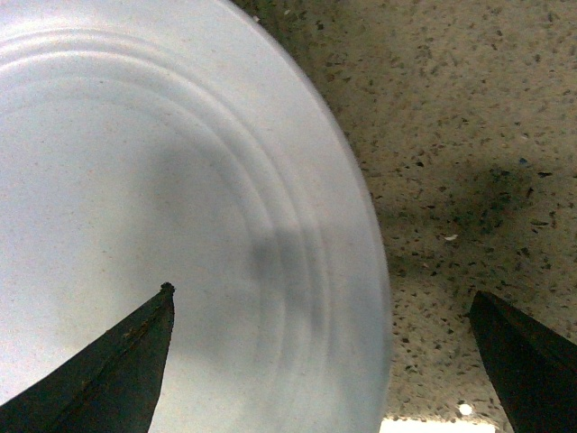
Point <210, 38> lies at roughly 10.4 centimetres from the camera.
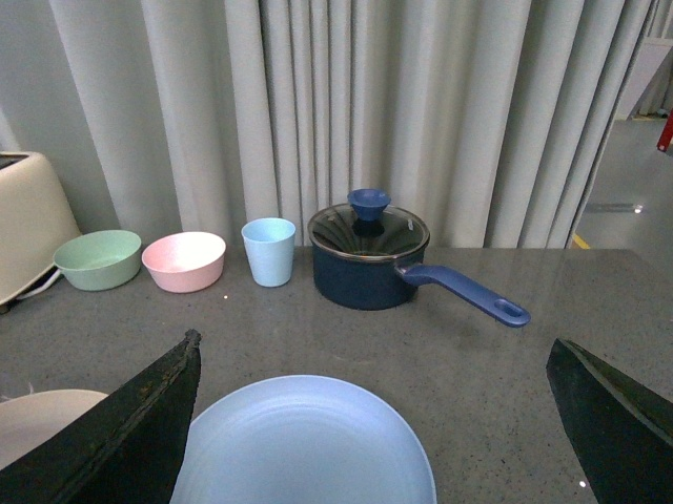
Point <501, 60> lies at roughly 56.3 centimetres from the camera.
